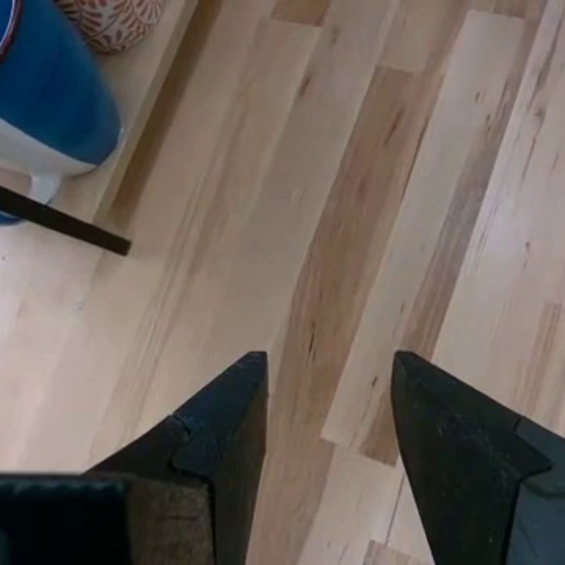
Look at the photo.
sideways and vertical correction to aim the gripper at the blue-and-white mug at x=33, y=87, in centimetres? left: 12.4, then up: 6.2
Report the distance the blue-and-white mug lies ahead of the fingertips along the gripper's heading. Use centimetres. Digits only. 14.1
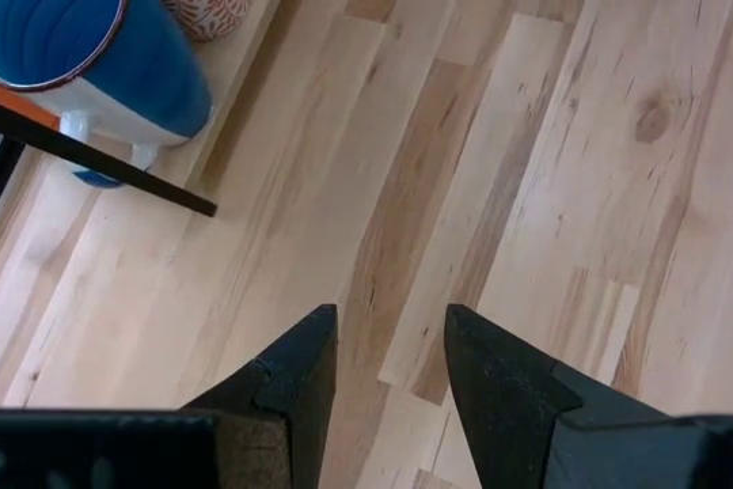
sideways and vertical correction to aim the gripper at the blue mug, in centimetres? left: 13.1, then up: 7.0
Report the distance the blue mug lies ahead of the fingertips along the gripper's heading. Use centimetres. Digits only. 11.8
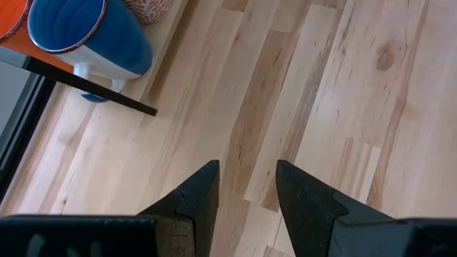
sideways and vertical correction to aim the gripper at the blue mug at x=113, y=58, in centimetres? left: 12.9, then up: 4.5
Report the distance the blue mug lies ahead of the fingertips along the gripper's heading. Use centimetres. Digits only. 14.6
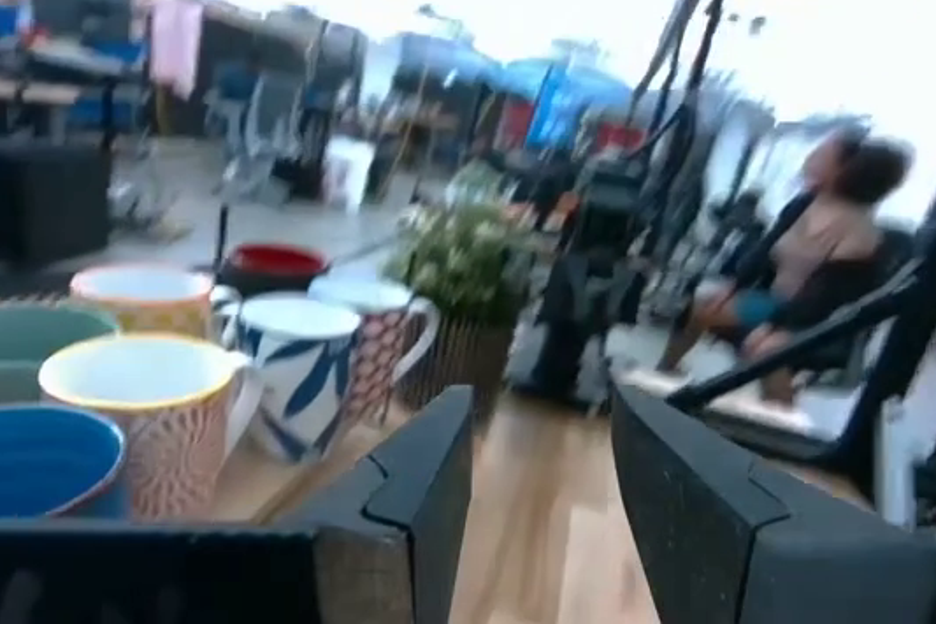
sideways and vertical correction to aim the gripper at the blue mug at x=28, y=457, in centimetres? left: 21.9, then down: 9.0
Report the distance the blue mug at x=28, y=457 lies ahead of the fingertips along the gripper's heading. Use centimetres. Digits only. 11.5
